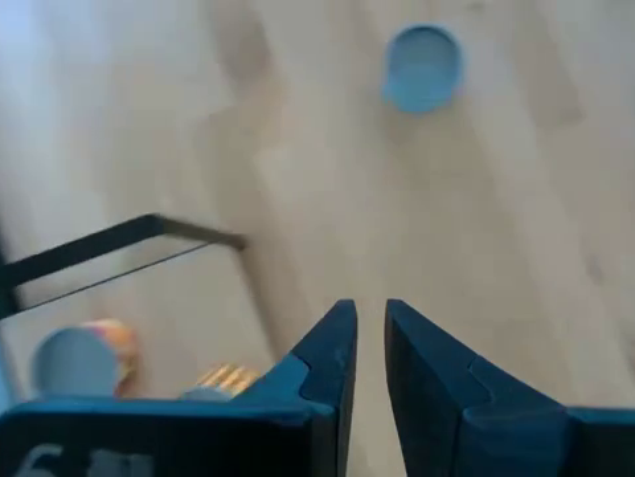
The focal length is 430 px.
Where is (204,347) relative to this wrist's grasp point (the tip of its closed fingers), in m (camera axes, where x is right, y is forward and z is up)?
(-0.099, 0.221, -0.064)

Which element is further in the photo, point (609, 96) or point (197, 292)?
point (609, 96)

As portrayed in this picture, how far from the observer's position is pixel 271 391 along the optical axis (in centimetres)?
6.1

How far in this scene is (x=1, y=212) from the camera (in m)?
0.394

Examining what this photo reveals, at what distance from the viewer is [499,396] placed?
59 millimetres

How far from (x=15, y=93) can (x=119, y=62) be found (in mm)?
102

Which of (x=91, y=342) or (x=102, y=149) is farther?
(x=102, y=149)

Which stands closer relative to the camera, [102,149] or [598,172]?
[598,172]

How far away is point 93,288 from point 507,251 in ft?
1.114

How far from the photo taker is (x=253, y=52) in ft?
1.270

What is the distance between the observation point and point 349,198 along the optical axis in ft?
1.225

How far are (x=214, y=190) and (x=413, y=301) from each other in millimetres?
199

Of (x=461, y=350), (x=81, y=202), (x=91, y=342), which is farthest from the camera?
(x=81, y=202)

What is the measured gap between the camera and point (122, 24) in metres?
0.398

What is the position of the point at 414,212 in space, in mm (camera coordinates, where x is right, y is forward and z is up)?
(84, 369, 22)

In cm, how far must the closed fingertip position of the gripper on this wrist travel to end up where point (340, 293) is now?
26.2

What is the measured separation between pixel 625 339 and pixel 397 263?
0.201m

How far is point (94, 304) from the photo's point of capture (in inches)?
13.26

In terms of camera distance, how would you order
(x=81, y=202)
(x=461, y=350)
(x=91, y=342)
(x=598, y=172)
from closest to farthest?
(x=461, y=350), (x=91, y=342), (x=598, y=172), (x=81, y=202)

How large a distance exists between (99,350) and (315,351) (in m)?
0.280

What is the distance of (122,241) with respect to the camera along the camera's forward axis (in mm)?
199

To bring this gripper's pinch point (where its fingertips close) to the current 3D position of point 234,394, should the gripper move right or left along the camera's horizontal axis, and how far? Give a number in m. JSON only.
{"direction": "left", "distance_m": 0.066}

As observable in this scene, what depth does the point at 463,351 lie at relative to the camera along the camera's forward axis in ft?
0.247

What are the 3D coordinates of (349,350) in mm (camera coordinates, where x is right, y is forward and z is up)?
(6, 77, -20)

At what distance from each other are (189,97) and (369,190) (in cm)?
18.2

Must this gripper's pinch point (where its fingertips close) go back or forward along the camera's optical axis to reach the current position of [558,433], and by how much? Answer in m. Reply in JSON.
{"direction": "back", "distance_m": 0.072}

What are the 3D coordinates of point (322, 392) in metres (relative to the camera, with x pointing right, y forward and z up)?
(0.001, 0.060, -0.022)
